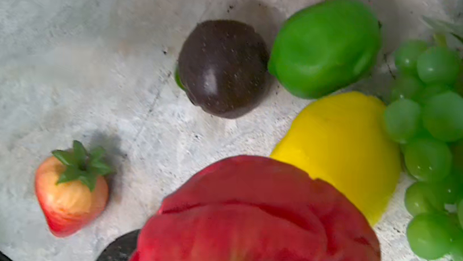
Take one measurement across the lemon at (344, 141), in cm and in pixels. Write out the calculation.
Actual span: about 5.5 cm
Edges: (301, 112), (398, 178)
Span in pixels = sqrt((398 - 301)^2 + (178 - 112)^2) = 117 px
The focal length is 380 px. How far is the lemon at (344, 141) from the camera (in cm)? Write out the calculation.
Distance = focal length * actual span / span in pixels = 380 * 5.5 / 117 = 17.9 cm
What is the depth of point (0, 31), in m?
0.46
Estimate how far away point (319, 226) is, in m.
0.08
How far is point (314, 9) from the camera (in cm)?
21.2
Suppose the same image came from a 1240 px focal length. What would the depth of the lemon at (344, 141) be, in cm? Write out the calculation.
Distance = focal length * actual span / span in pixels = 1240 * 5.5 / 117 = 58.3 cm
